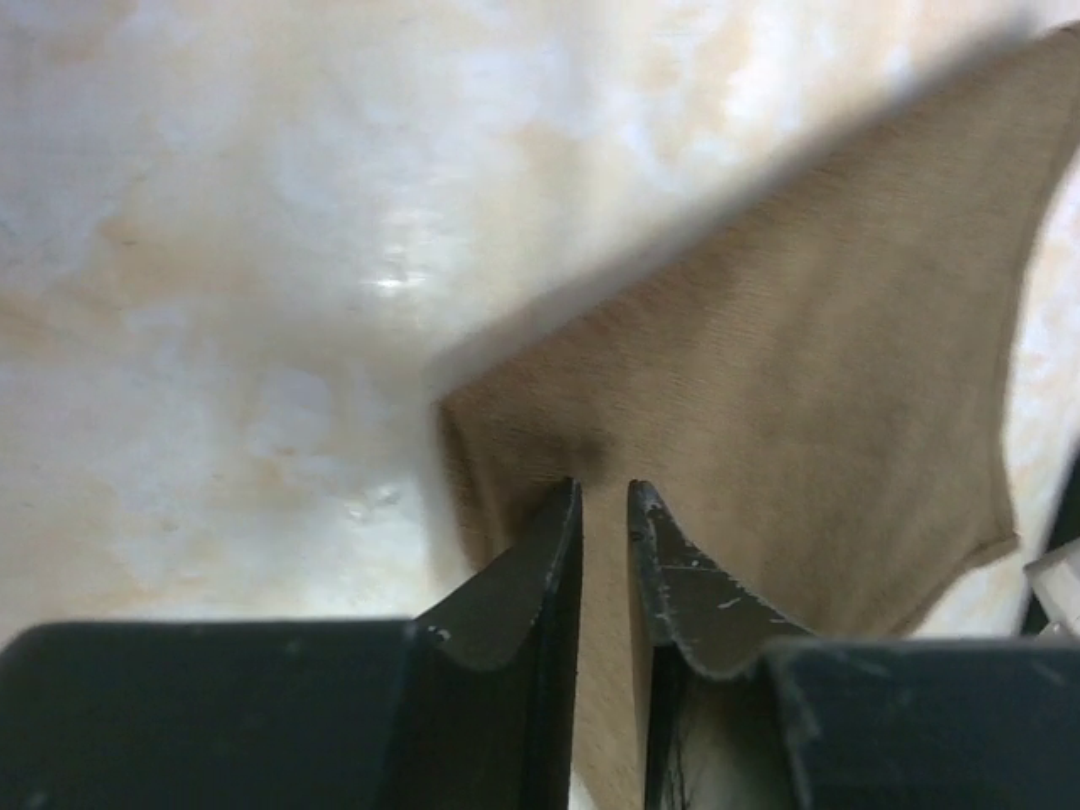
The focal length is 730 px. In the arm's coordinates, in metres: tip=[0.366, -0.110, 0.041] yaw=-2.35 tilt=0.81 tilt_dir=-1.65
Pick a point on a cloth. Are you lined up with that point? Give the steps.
Cloth: at (780, 380)
Where the gripper would land if lowered straight down: (554, 467)
Offset right in the picture ≈ 0.076 m
Offset up in the picture ≈ 0.004 m
Picture right, in the arm's axes = (cos(yaw), sin(yaw)) = (cos(-2.35), sin(-2.35)) = (-0.703, -0.711)
Picture up, in the arm's axes = (-sin(yaw), cos(yaw)) = (0.711, -0.703)
Move = offset right × picture right + offset up × picture up = 0.076 × (-0.703, -0.711) + 0.004 × (0.711, -0.703) = (-0.051, -0.057) m
Target = tip + move = (0.366, -0.110) + (-0.051, -0.057) = (0.315, -0.167) m
Distance to move = √((-0.051)² + (-0.057)²) = 0.076 m
Lined up (within 0.02 m)? 0.076 ≥ 0.02, so no
